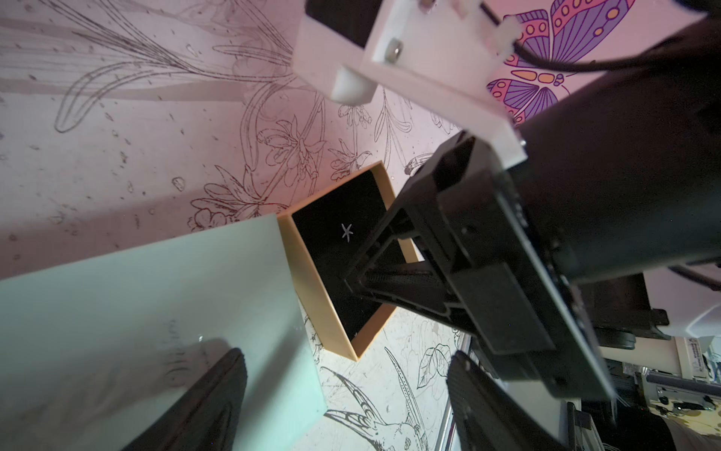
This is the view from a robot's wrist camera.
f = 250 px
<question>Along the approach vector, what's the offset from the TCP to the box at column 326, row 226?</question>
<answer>Close to 76mm.</answer>
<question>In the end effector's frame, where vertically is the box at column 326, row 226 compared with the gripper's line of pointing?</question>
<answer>You need 15mm up.</answer>
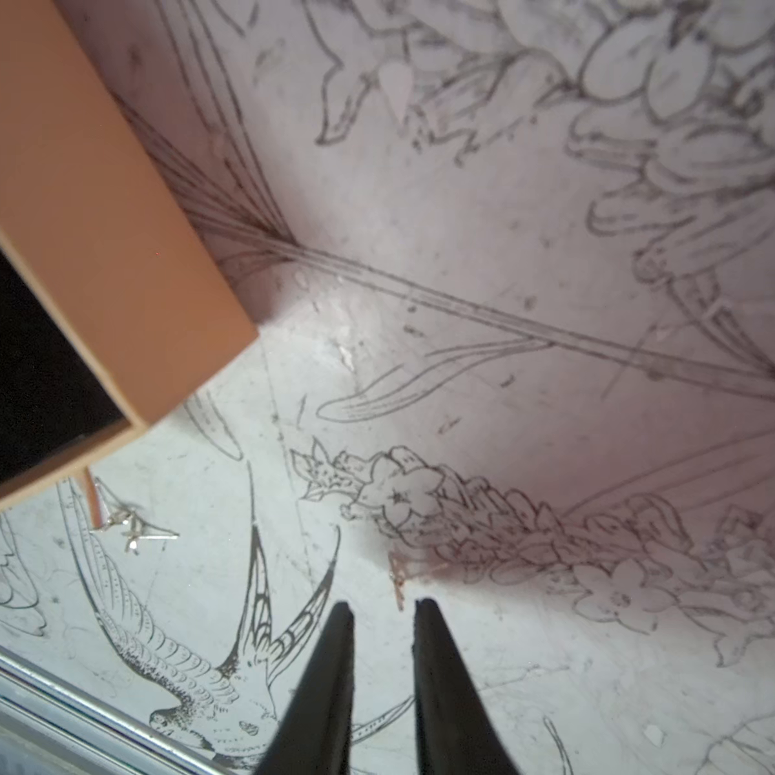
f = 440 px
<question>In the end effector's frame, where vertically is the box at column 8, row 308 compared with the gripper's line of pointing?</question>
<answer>You need 66mm up.</answer>
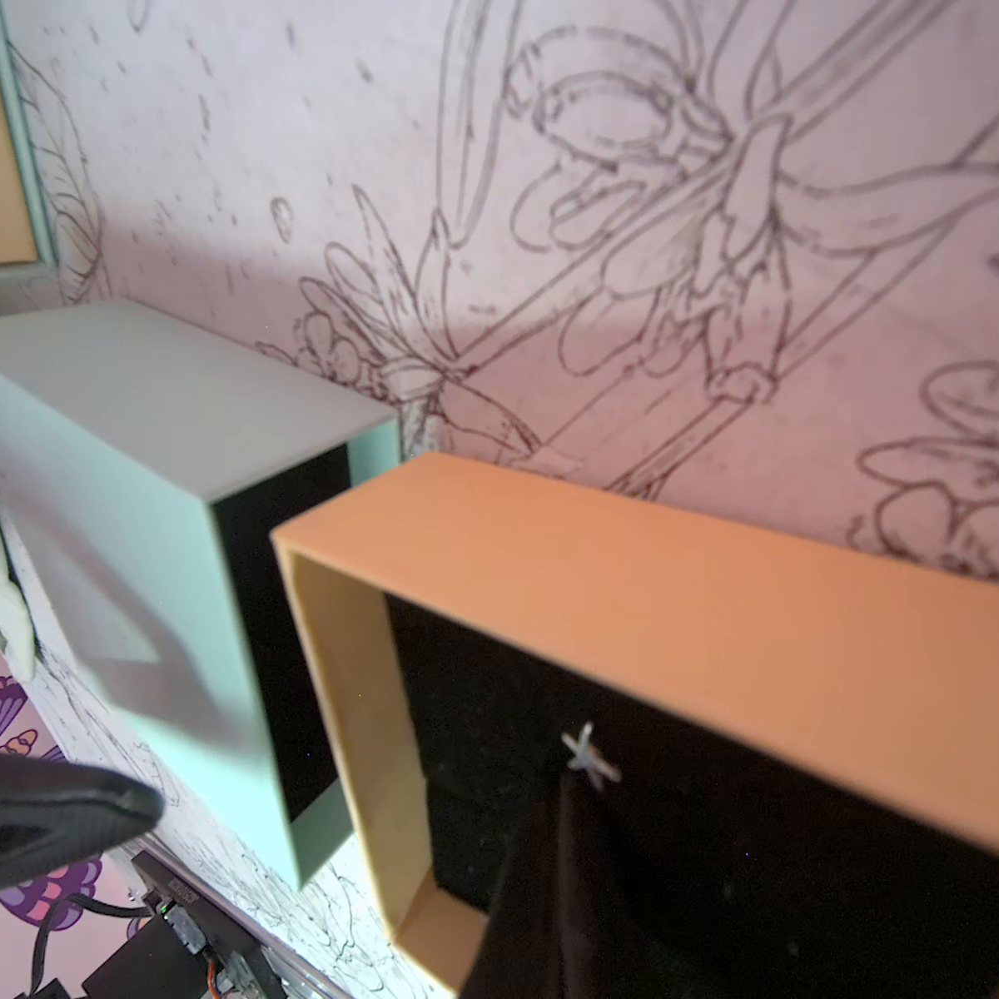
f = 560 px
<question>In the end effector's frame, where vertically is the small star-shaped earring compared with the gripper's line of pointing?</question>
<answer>You need 21mm up.</answer>
